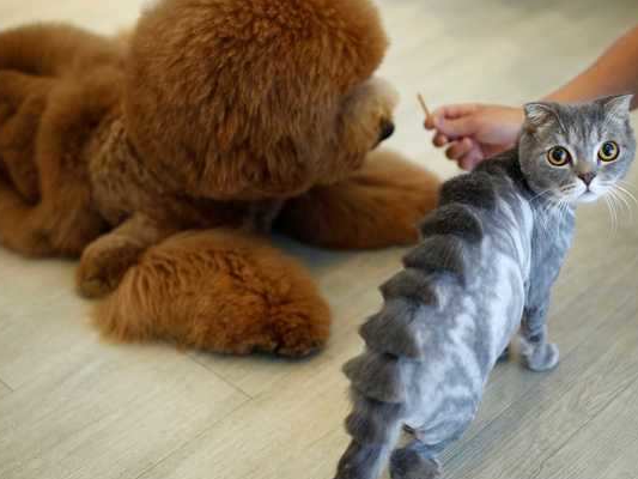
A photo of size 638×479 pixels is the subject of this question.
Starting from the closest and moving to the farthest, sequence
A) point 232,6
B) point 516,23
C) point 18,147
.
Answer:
point 232,6 → point 18,147 → point 516,23

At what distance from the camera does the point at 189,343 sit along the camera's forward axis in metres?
1.13

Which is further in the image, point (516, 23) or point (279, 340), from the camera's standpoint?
point (516, 23)

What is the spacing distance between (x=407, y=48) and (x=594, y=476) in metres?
1.17

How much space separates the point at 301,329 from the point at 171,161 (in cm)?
29

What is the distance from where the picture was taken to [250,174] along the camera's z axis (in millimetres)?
1081

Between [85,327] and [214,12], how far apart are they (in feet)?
1.64

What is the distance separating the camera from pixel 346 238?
1.30 metres

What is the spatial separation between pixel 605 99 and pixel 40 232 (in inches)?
34.4

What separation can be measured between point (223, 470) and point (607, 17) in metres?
1.43

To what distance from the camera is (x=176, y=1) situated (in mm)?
1067

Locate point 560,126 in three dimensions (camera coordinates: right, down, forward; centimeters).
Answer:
(26, -12, 86)

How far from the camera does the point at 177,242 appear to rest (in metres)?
1.17

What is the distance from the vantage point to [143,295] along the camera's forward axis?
113 centimetres

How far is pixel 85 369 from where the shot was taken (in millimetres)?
1134

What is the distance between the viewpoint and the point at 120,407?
1.07 meters

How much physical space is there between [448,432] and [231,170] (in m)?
0.45

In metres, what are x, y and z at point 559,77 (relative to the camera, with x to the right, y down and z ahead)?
(0.50, -0.34, 1.68)

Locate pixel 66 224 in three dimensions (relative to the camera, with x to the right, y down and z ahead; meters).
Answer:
(-0.39, -0.02, 1.26)

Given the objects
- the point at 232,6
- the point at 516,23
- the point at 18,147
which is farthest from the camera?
the point at 516,23

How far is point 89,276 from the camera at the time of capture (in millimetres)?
1210

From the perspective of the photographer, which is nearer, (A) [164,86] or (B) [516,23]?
(A) [164,86]

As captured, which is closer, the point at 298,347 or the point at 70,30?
the point at 298,347
